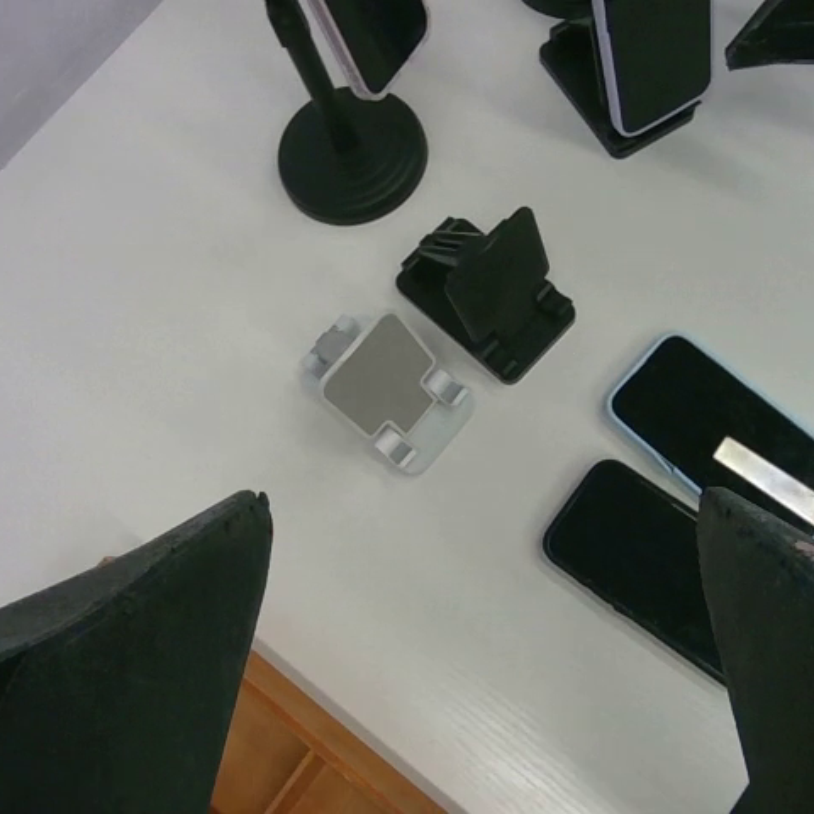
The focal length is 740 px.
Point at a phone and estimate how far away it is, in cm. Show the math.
Position in the image: (685, 407)
Edge pixels: (693, 493), (765, 401)
Span in the image = sqrt((765 - 693)**2 + (493 - 401)**2) = 117 px
Physical span ~ 7.4 cm
Distance from the camera = focal length * physical span / span in the image = 740 * 7.4 / 117 = 46.8 cm
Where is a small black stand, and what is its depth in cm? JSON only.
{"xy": [475, 284], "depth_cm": 41.9}
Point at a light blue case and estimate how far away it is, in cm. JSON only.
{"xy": [670, 467], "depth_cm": 45.3}
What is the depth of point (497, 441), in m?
0.48
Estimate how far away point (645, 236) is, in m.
0.51
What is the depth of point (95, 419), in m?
0.52
